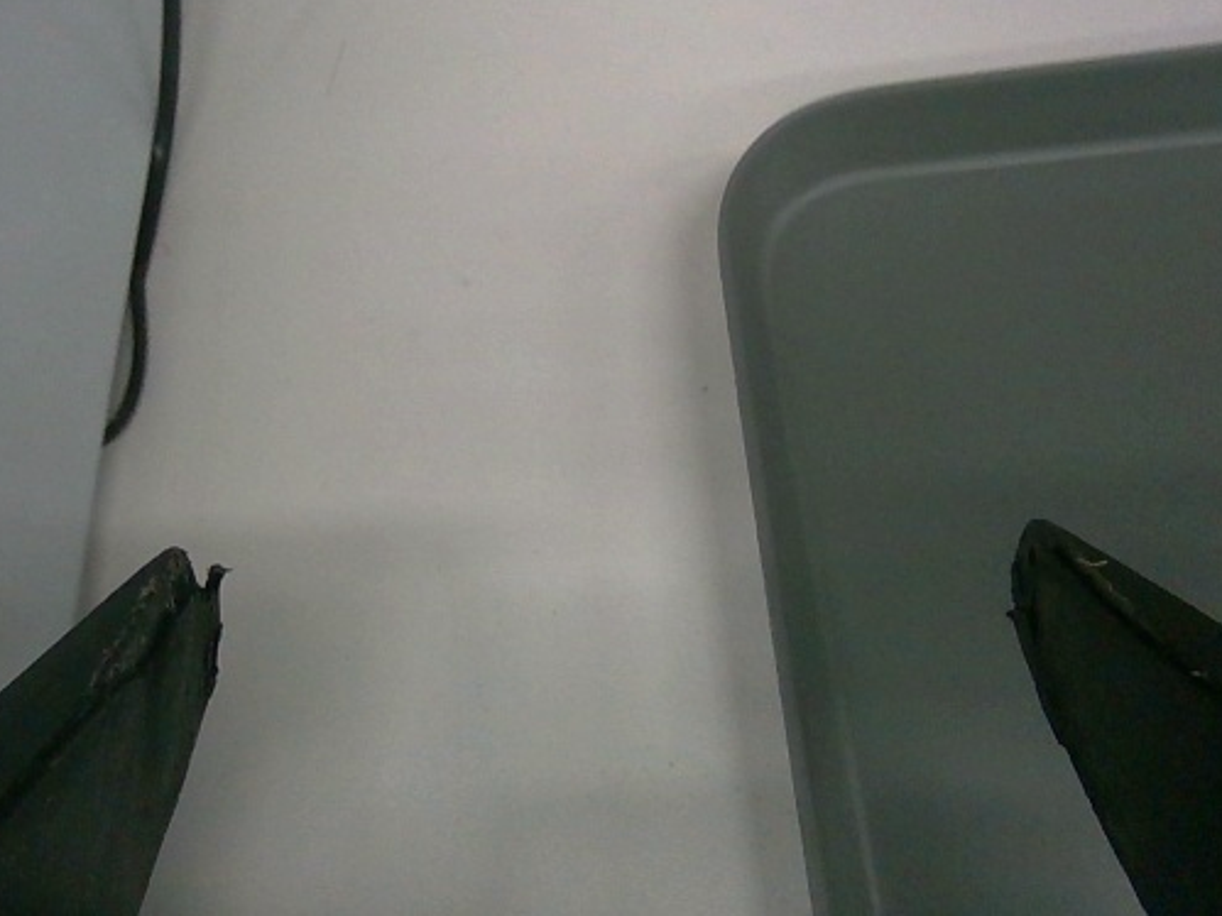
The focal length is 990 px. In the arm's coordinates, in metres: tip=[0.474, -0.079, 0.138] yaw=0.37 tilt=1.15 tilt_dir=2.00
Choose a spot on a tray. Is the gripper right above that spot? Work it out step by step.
Tray: at (1000, 280)
Going straight down, the gripper lands at: (637, 744)
Gap right in the image ≈ 0.076 m
Gap up in the image ≈ 0.076 m
Image right, in the arm's axes = (cos(yaw), sin(yaw)) = (cos(0.37), sin(0.37)) = (0.932, 0.362)
Image up, in the arm's axes = (-sin(yaw), cos(yaw)) = (-0.362, 0.932)
Move = gap right × image right + gap up × image up = 0.076 × (0.932, 0.362) + 0.076 × (-0.362, 0.932) = (0.043, 0.098) m
New position = tip + move = (0.474, -0.079) + (0.043, 0.098) = (0.517, 0.019) m
Distance to move = √(0.043² + 0.098²) = 0.107 m
Lined up (within 0.02 m)? 0.107 ≥ 0.02, so no
